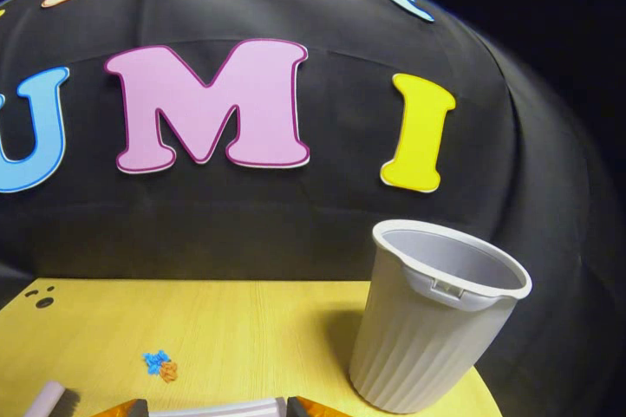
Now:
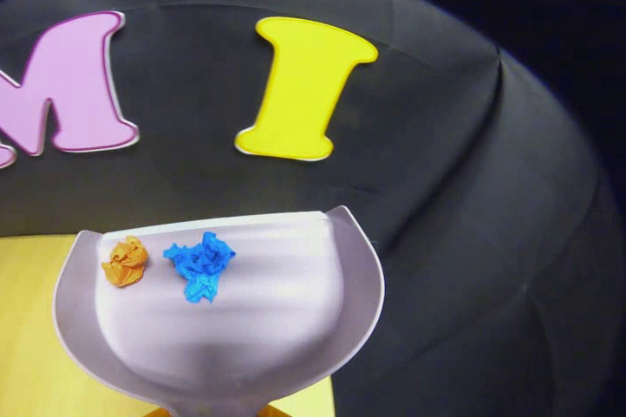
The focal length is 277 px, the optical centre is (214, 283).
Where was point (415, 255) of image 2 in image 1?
hidden
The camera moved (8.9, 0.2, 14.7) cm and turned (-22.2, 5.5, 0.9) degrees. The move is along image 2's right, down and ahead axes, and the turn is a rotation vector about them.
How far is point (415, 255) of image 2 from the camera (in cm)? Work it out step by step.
Same point in image 1: hidden, so can't triangulate
Estimated depth ≈ 39.5 cm
